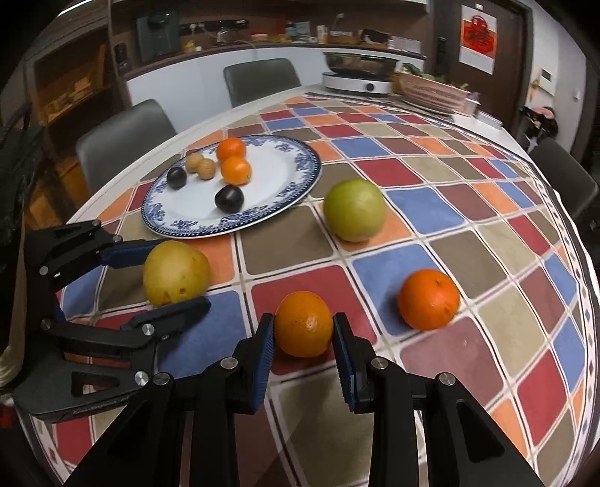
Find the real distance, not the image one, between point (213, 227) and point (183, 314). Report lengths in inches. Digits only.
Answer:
3.4
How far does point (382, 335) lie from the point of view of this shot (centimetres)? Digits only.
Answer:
13.4
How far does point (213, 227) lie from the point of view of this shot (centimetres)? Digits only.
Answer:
18.3
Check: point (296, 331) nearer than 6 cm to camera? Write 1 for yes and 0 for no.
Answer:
0
